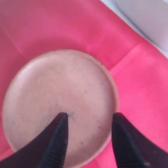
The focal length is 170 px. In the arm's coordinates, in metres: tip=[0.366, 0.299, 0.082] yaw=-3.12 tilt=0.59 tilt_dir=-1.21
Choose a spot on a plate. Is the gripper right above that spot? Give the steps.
Plate: at (55, 98)
Going straight down, the gripper lands at: (105, 119)
Gap right in the picture ≈ -0.066 m
Gap up in the picture ≈ 0.025 m
Picture right, in the arm's axes = (cos(yaw), sin(yaw)) = (cos(-3.12), sin(-3.12)) = (-1.000, -0.022)
Picture up, in the arm's axes = (-sin(yaw), cos(yaw)) = (0.022, -1.000)
Move = gap right × picture right + gap up × picture up = -0.066 × (-1.000, -0.022) + 0.025 × (0.022, -1.000) = (0.067, -0.024) m
Target = tip + move = (0.366, 0.299) + (0.067, -0.024) = (0.433, 0.275) m
Length of the move = √(0.067² + (-0.024)²) = 0.071 m
Lined up (within 0.02 m)? 0.071 ≥ 0.02, so no
